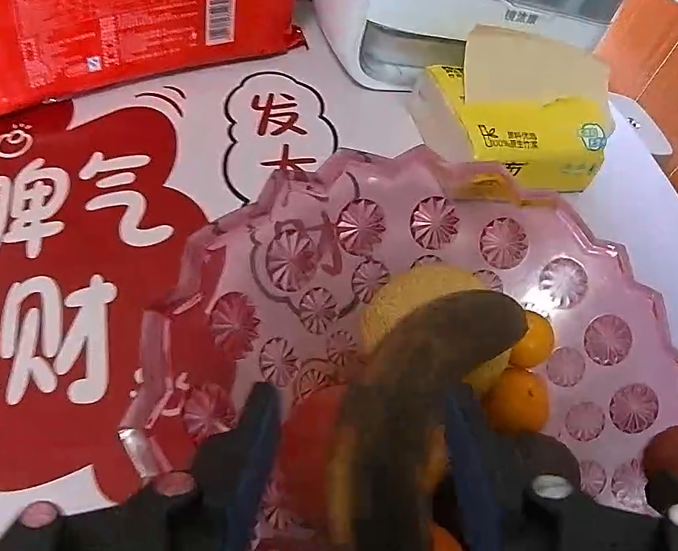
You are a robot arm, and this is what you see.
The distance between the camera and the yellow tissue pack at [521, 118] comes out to 30.4 centimeters.
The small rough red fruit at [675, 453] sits 15.0 centimeters from the camera.
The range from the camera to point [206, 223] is 27.9 centimeters.
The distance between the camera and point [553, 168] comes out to 32.0 centimeters.
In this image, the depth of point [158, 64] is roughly 32.2 centimeters.
